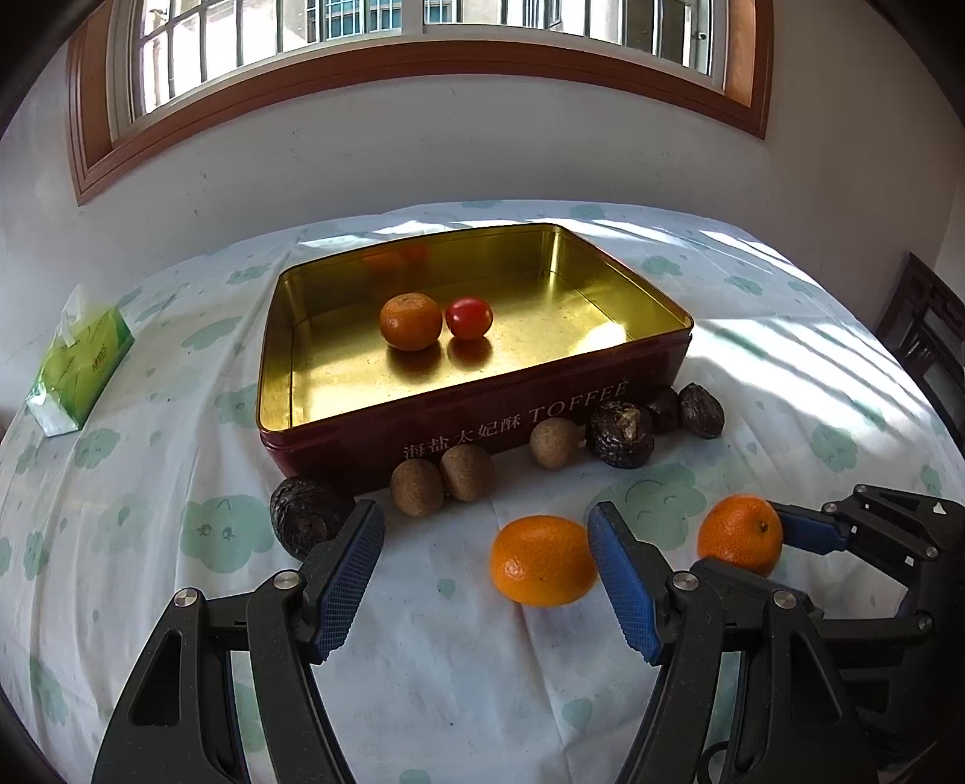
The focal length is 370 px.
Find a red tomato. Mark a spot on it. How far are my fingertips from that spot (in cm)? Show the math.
Where the fingertips would meet: pixel (484, 505), depth ≈ 13.1 cm
Red tomato: pixel (470, 314), depth ≈ 23.3 cm
Forward = object depth − fingertip depth = 23.3 − 13.1 = 10.2 cm
Right of the fingertips ≈ -0.9 cm
Down from the fingertips ≈ -9.5 cm
Total distance = √(forward² + right² + down²) = √(10.2² + (-0.9)² + (-9.5)²) = 14.0 cm
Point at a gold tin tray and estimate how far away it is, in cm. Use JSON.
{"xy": [550, 289], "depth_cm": 30.3}
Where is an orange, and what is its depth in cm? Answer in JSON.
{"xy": [541, 562], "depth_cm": 11.8}
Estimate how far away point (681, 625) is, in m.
0.061
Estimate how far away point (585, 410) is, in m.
0.190
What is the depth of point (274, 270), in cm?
35.0
